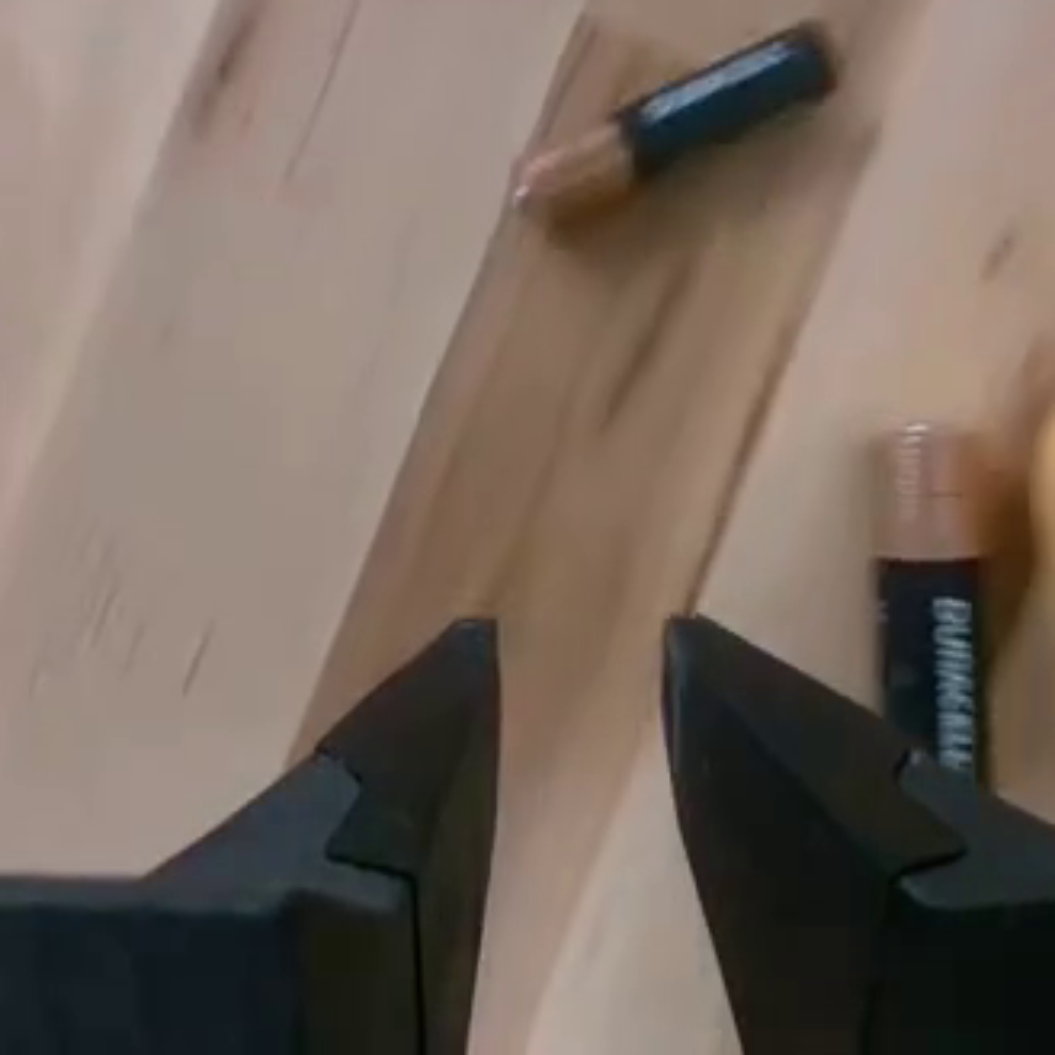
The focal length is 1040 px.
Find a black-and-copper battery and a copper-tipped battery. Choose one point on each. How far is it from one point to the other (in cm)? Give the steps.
Black-and-copper battery: at (928, 466), depth ≈ 13.7 cm
Copper-tipped battery: at (780, 75), depth ≈ 13.1 cm
Gap across the image ≈ 5.4 cm
Depth gap = 13.7 - 13.1 = 0.6 cm
Straight-line distance = √(gap across the image² + depth gap²) = √(5.4² + 0.6²) = 5.4 cm
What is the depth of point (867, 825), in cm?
6.4
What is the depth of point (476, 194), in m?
0.137
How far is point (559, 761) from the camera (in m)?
0.139
